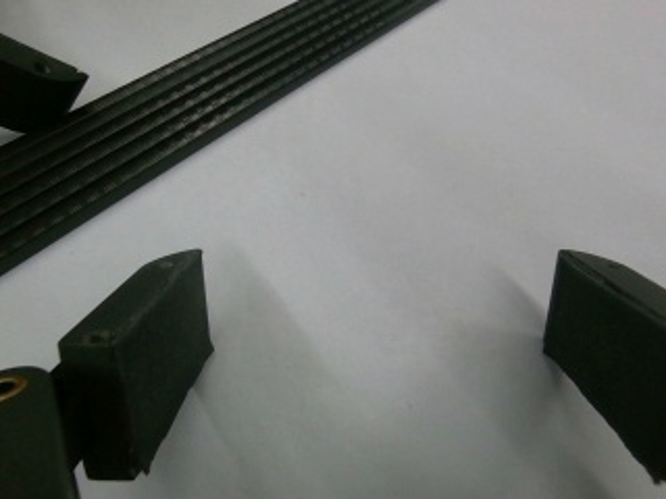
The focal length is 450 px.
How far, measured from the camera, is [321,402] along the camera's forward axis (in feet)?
0.309

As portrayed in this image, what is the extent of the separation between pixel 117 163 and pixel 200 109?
0.027 metres

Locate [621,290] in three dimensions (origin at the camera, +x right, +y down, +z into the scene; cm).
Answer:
(4.5, 0.6, 7.0)

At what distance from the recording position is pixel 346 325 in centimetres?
10.2

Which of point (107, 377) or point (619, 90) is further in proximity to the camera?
point (619, 90)

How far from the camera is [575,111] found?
0.132m

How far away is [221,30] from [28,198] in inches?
3.21

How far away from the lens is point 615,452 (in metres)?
0.089

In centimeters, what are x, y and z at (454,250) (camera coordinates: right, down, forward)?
(3.0, 0.0, 11.0)

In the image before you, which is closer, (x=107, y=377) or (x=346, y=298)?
(x=107, y=377)

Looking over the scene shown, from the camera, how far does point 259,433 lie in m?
0.092

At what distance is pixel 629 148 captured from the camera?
0.125m

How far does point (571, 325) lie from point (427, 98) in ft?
0.267

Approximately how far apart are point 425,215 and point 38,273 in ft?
0.315

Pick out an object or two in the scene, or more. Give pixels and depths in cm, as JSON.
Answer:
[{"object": "rods", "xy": [107, 134], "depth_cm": 12.5}]

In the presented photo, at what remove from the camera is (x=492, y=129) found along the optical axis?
12.9 cm

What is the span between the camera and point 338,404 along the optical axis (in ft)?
0.308

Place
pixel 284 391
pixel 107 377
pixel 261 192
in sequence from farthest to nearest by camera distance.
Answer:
pixel 261 192, pixel 284 391, pixel 107 377
